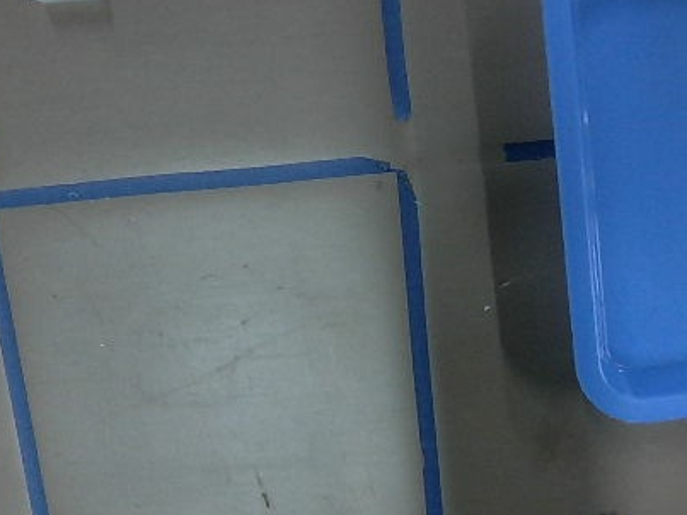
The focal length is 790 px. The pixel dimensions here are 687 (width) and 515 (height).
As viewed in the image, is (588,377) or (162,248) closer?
(588,377)

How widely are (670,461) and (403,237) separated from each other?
0.212m

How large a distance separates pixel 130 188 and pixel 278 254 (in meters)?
0.091

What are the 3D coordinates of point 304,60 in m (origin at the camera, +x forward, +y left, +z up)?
(0.439, 0.021, 0.107)

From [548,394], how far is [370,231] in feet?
0.471

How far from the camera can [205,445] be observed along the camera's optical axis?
47.8 centimetres

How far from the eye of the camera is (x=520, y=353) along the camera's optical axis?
1.497ft

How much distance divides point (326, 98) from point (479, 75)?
0.279 ft

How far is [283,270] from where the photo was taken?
1.502 feet

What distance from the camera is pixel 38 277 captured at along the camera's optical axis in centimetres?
46.8

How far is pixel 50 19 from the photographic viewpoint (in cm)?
44.5

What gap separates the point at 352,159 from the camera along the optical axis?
445mm

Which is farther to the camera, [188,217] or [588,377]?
[188,217]

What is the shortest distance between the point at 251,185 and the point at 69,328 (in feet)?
0.452

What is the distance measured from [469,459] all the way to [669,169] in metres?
0.205

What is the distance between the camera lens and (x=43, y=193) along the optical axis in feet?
1.508

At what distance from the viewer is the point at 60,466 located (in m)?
0.485

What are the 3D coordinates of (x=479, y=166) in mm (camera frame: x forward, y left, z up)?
(441, -77, 51)

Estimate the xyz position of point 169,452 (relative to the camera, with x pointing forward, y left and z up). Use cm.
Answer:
(48.0, 10.5, -11.8)

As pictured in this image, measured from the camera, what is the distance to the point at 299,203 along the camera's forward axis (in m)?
0.451
